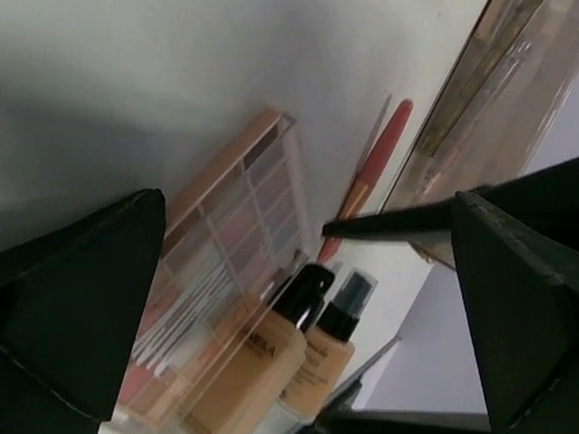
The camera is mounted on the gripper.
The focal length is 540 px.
Query: With y growing downward, would a filter keeping objects whose y is smaller than the y of the beige bottle at (329, 347) keep the palette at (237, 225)?
Result: yes
Query: If the image were mirrored left-to-right, which side would the palette be on relative to the beige bottle at (329, 347), left or right?
Result: right
Query: For the palette and the beige bottle at (329, 347) to be equally far from the camera by moving only the palette, should the palette go toward the camera or away from the camera?
Result: away from the camera
Query: Subtracting the camera distance of the beige bottle at (329, 347) from that of the palette, is the result negative or positive?
Result: negative
Query: After rotating the image 360 degrees, is the beige bottle at (329, 347) on the left or right of the palette?
Result: right
